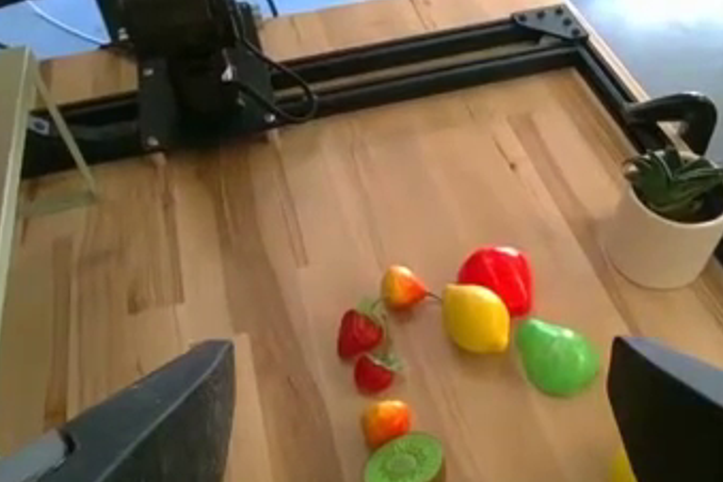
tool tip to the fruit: 14.5 inches
